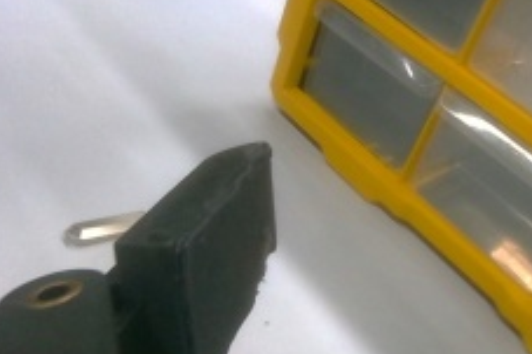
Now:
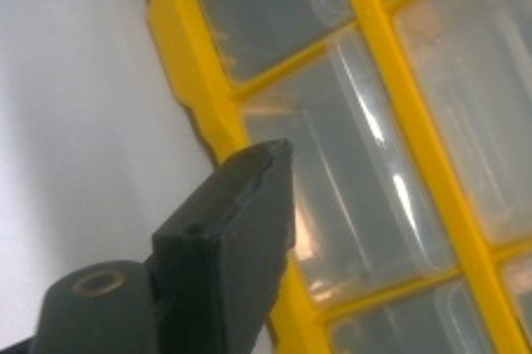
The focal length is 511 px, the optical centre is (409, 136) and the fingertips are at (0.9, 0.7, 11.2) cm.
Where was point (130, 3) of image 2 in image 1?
[312, 157]
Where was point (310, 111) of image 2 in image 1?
[461, 162]
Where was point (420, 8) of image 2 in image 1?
[486, 43]
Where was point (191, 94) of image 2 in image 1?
[375, 193]
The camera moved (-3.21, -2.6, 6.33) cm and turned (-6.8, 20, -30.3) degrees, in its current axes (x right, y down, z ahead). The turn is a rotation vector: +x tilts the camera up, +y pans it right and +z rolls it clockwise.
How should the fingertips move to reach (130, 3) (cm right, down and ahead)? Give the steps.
In image 1: (312, 157)
Lens distortion: small, but the shift is too small to rely on once the turn is undone
Estimated depth ≈ 26.3 cm
Right of the camera ≈ -14.5 cm
Down from the camera ≈ -6.9 cm
From the fingertips = (right, down, depth) − fingertips = (-14.5, -6.9, 26.3) − (0.9, 0.7, 11.2) = (-15.4, -7.6, 15.1) cm
Would the fingertips close on that exact spot? no
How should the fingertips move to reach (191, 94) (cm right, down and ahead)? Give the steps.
In image 1: (375, 193)
Lens distortion: small
Corrected for the turn = (375, 193) rotated by (6.8, -20, 30.3) degrees = (182, 60)
Parallax in y = 60 − 94 = -34 px
Pixels from centre = 60 − 136 = -76 px
Depth = (focal length × move down − pixels from centre × move ahead) ÷ parallax = (511 × (-2.6) − (-76) × 6.33) ÷ (-34) = (-1328.6 − (-481.08)) ÷ (-34) = -847.52 ÷ (-34) = 24.9 cm
Right of the camera = (x − centre x) × depth ÷ focal length = (191 − 409) × 24.9 ÷ 511 = -10.6 cm
Down from the camera = (y − centre y) × depth ÷ focal length = (94 − 136) × 24.9 ÷ 511 = -2.0 cm
From the fingertips = (right, down, depth) − fingertips = (-10.6, -2.0, 24.9) − (0.9, 0.7, 11.2) = (-11.5, -2.7, 13.7) cm
Would the fingertips close on that exact spot? no
